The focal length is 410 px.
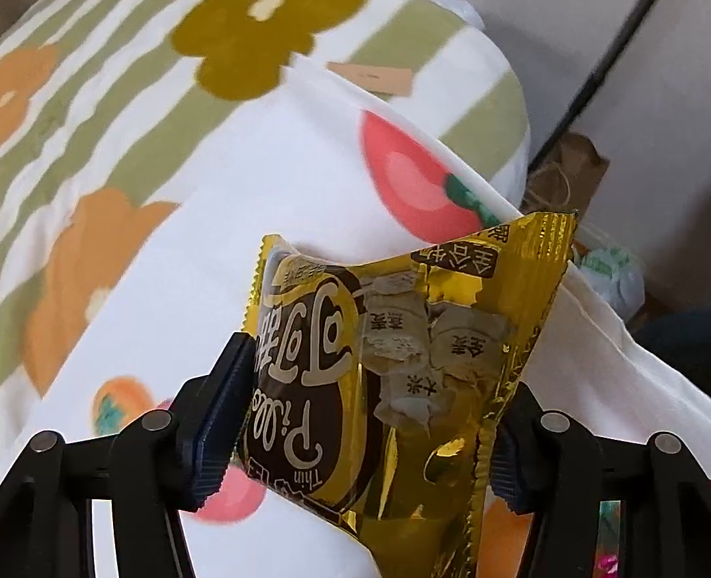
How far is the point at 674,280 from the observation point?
67.9 centimetres

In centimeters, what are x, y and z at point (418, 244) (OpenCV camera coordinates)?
(2.6, -1.8, 16.3)

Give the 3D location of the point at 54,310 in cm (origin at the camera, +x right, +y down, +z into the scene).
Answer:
(-35.8, 3.7, 38.8)

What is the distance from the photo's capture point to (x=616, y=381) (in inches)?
4.84

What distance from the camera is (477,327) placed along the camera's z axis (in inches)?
3.30

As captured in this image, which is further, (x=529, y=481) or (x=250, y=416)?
(x=250, y=416)

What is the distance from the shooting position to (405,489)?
7.9cm

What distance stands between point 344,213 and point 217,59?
0.415 metres

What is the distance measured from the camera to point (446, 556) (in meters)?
0.073

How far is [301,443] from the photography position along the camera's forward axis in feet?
0.287

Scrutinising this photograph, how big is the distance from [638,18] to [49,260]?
78.5 centimetres

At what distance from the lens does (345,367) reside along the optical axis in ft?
0.283

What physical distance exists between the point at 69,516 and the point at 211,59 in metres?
0.539

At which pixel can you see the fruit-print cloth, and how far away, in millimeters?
[199, 246], 189 millimeters

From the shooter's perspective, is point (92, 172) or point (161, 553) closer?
point (161, 553)

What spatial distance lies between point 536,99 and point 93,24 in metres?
0.802

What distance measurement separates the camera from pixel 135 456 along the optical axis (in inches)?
2.53

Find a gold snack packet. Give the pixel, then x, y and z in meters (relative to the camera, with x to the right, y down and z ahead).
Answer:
[391,365], at (0.007, 0.016, 0.084)

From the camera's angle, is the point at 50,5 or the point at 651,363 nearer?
the point at 651,363
